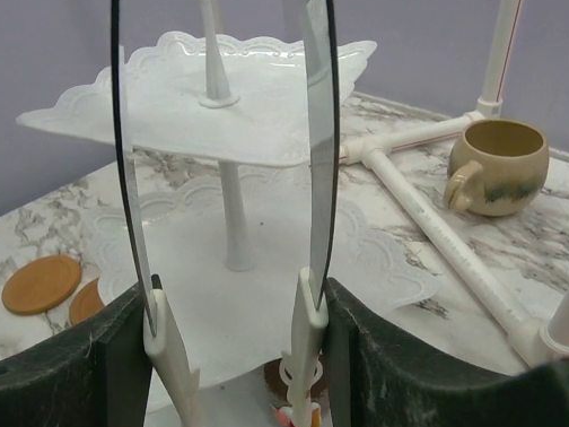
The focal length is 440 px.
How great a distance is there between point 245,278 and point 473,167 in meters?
0.298

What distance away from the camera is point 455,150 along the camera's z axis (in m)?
0.513

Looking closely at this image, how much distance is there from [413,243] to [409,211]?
0.041 meters

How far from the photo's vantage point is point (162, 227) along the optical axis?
349mm

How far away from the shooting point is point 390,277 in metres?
0.293

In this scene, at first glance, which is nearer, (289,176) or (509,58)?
(289,176)

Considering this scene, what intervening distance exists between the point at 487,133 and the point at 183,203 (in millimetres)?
370

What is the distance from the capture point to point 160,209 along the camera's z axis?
361mm

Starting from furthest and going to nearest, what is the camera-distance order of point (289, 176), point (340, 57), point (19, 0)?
point (19, 0) → point (289, 176) → point (340, 57)

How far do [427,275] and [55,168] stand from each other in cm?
58.2

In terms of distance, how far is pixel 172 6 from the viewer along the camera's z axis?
729 mm

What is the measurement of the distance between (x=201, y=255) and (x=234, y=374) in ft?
0.377

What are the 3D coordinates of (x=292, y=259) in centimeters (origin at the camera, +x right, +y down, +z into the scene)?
(0.6, 3.3, 31.6)

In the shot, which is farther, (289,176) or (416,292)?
(289,176)

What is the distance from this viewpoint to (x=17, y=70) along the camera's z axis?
0.607 metres

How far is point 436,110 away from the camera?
0.751 meters

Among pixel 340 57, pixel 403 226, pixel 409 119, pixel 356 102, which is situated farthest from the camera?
pixel 356 102

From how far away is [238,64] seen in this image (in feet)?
0.898

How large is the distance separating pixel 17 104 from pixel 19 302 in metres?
0.310

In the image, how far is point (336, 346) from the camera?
0.110 metres

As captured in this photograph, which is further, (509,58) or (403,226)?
(509,58)

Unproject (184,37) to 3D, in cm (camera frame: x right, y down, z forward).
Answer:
(-6.8, -11.9, 30.1)

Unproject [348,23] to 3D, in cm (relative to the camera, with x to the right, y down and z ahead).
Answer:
(11.2, -33.6, 80.0)
